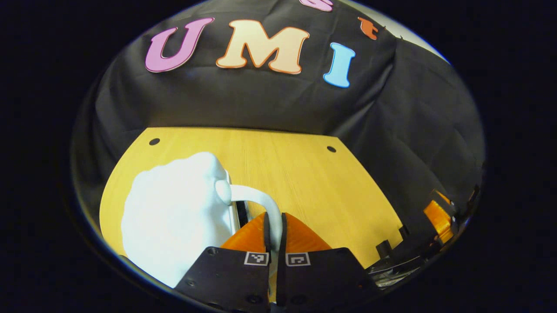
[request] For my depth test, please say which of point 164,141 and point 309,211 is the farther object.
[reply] point 164,141
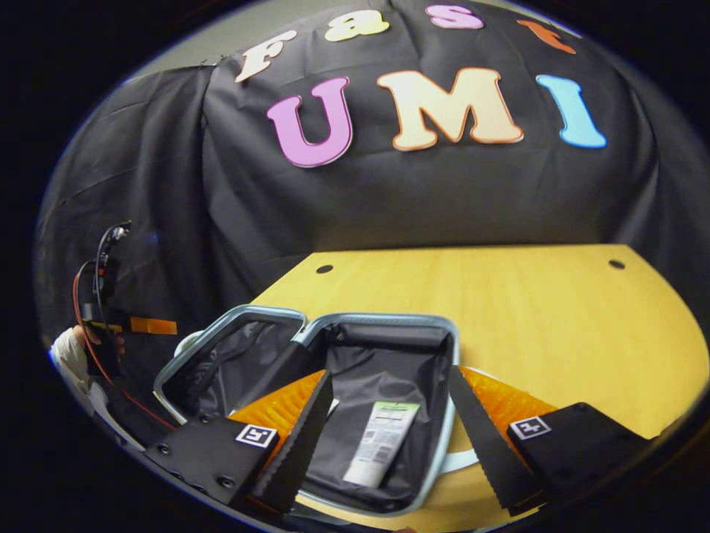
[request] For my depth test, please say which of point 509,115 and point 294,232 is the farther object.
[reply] point 294,232
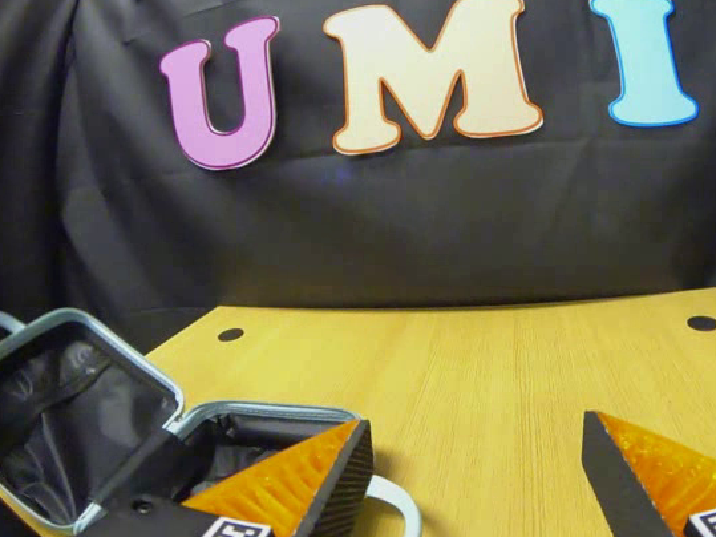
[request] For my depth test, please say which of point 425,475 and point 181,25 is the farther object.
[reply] point 181,25
